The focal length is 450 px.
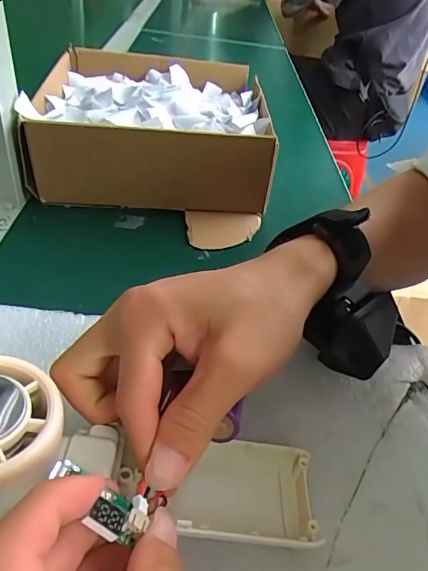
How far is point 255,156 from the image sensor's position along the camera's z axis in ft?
1.204

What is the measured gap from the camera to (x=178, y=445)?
174 mm

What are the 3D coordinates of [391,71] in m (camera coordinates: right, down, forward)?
(0.481, -0.578, 1.229)

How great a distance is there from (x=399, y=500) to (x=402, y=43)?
129.1cm

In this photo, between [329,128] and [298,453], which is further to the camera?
[329,128]

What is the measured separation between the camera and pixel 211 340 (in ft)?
0.605

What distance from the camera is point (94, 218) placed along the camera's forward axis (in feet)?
1.263

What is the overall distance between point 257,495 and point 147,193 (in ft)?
0.857

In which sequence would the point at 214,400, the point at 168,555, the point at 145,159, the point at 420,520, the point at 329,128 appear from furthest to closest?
the point at 329,128 > the point at 145,159 > the point at 420,520 > the point at 214,400 > the point at 168,555

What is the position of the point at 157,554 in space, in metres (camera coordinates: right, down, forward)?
(-0.018, 0.086, 0.146)

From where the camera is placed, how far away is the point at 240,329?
18.2 cm

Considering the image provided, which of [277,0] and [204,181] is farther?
[277,0]

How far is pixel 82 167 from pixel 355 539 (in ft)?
1.038

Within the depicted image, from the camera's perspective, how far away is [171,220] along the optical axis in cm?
39.0

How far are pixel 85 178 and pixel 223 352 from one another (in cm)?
25.5

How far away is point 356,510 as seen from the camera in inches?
8.20

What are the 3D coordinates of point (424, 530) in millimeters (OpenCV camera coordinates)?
(95, 110, 205)

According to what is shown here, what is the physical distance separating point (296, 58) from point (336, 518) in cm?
159.1

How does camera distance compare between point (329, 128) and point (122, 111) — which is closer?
point (122, 111)

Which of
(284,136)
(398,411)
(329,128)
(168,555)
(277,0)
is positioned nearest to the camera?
(168,555)

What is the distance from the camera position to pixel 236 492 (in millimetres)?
204

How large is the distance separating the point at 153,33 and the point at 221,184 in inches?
27.67

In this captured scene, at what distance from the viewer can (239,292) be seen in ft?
0.636
